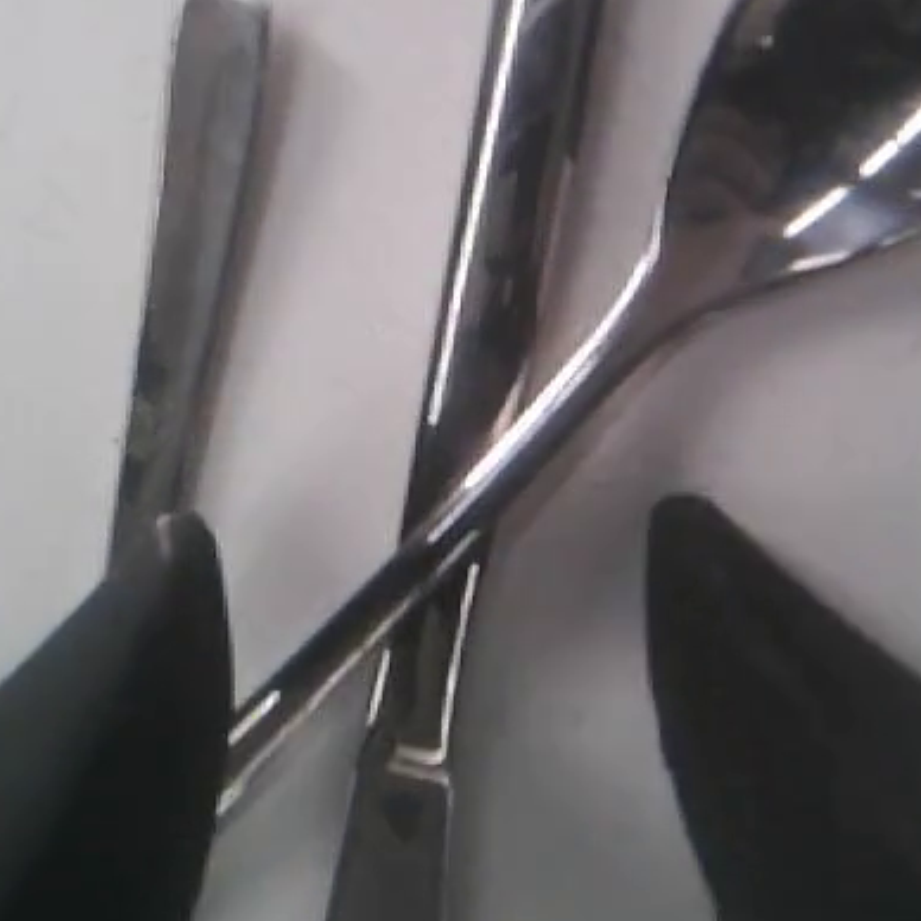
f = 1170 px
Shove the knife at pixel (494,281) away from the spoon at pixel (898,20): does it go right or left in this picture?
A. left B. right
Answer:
A.
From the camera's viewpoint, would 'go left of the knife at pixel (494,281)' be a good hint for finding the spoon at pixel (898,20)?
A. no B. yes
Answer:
A.
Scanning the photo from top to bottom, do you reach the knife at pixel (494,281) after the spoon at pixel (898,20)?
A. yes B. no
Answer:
A.
